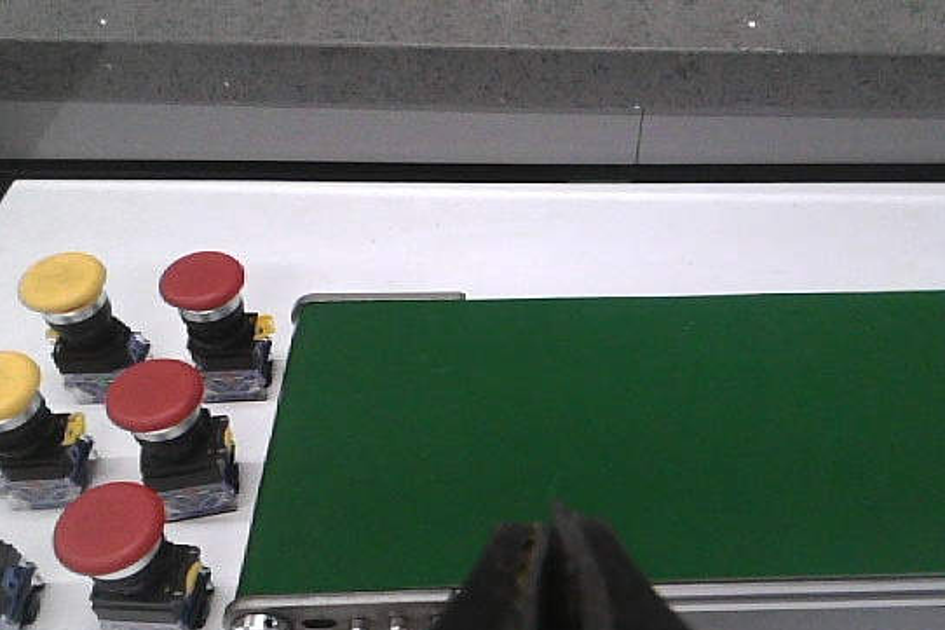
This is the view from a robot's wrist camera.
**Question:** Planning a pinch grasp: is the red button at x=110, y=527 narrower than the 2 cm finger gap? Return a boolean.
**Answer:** false

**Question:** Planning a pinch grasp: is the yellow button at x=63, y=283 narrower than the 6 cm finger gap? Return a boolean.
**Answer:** true

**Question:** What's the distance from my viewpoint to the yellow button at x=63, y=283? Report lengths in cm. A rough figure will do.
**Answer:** ~39 cm

